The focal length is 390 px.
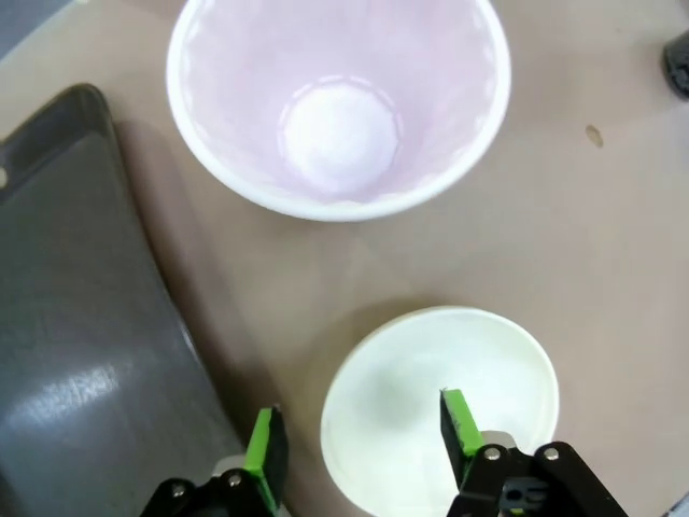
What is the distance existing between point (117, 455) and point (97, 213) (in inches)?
6.10

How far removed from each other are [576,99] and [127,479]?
0.380 meters

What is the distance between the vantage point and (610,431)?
21.2cm

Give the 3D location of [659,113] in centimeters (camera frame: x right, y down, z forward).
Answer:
(22.4, -10.7, 19.6)

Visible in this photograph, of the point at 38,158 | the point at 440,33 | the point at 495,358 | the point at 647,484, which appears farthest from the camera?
the point at 647,484

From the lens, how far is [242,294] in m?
0.202

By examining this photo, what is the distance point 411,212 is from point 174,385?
0.534 feet

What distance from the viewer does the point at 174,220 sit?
199 millimetres

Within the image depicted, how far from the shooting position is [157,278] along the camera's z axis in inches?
7.78

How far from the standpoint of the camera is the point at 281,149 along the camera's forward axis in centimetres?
19.5

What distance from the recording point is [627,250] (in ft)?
0.665

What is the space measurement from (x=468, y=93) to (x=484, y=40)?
0.018m

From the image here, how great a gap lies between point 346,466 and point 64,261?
0.655ft

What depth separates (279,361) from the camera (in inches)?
8.06

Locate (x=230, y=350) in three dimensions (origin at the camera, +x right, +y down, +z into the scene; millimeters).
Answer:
(-62, 47, 204)

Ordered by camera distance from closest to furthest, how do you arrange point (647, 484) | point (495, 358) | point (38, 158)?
1. point (495, 358)
2. point (38, 158)
3. point (647, 484)

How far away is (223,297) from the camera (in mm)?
202

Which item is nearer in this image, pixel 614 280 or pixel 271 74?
pixel 271 74

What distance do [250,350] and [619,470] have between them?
285 millimetres

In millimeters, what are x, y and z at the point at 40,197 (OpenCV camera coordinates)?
(-195, -43, 194)

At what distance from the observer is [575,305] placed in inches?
8.06

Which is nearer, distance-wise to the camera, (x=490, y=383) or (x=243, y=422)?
(x=490, y=383)

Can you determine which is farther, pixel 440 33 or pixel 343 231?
pixel 343 231
